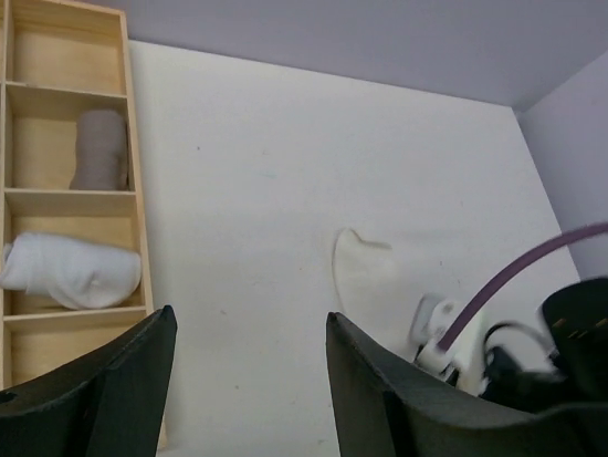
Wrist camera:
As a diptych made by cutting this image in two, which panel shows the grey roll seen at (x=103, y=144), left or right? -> Left.
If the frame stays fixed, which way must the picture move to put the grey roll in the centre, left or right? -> Right.
